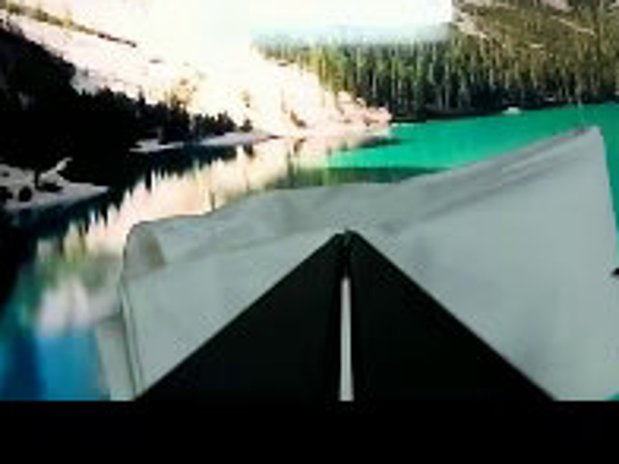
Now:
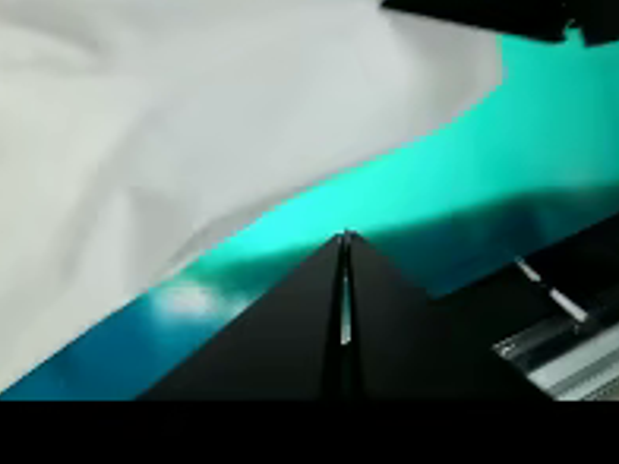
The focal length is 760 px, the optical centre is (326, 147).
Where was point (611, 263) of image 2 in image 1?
out of view
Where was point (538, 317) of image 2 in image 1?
out of view
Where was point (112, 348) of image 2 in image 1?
out of view
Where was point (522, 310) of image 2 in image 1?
out of view
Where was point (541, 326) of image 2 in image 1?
out of view
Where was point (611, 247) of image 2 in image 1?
out of view
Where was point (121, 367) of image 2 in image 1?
out of view
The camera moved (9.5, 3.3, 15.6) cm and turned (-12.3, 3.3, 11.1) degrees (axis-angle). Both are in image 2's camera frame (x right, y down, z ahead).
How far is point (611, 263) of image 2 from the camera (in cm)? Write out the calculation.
In image 1: out of view, so can't triangulate
Estimated depth: about 47.2 cm
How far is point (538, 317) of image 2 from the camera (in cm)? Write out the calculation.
In image 1: out of view, so can't triangulate
Estimated depth: about 45.4 cm
